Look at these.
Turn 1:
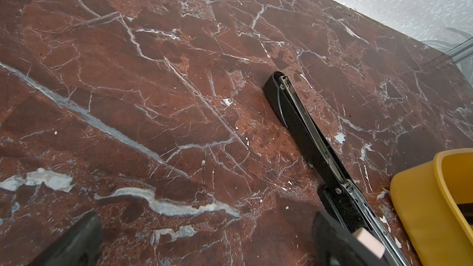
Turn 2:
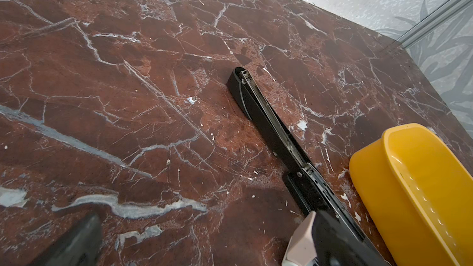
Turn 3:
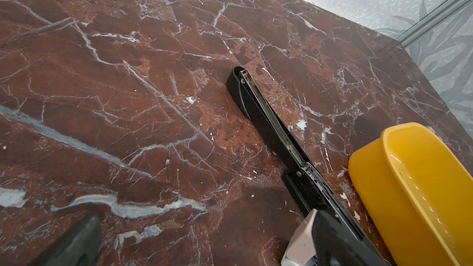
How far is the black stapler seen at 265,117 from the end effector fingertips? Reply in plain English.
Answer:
Straight-line range from the fingertips to the black stapler seen at 265,117: 18.5 centimetres.
